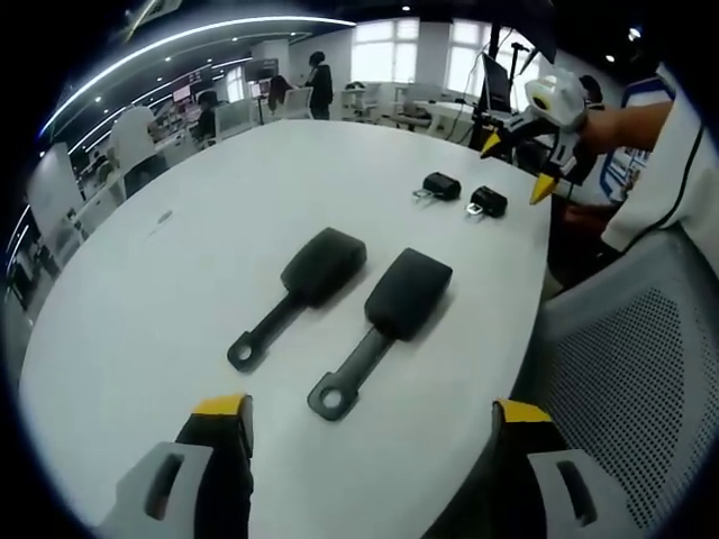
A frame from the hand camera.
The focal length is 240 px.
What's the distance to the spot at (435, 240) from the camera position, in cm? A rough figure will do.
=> 27
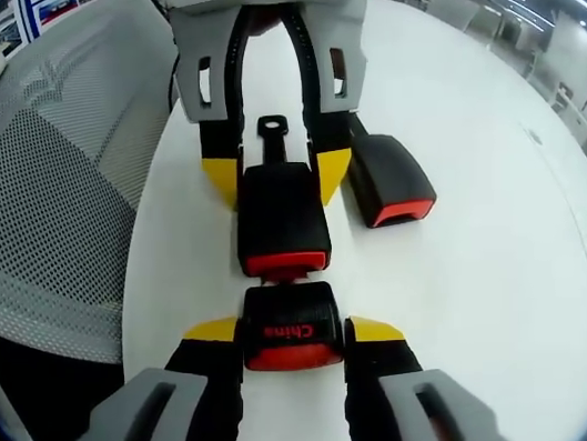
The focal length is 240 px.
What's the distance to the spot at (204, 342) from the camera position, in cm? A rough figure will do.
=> 8
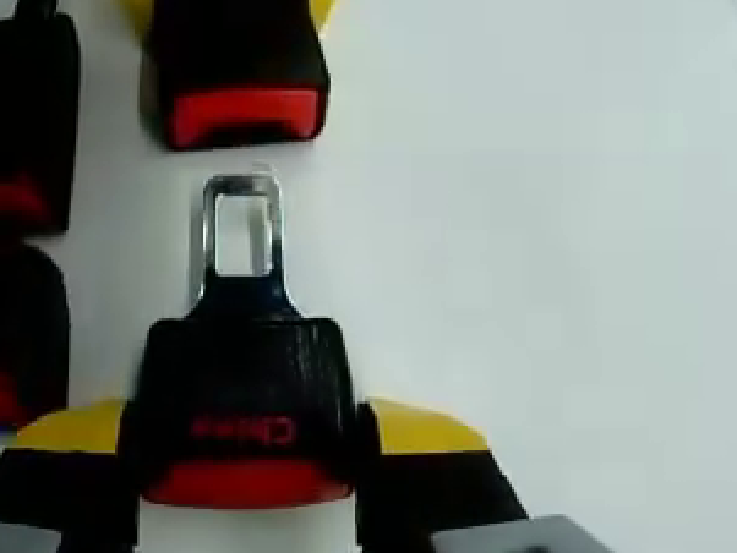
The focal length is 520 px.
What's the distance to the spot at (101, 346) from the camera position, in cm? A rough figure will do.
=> 13
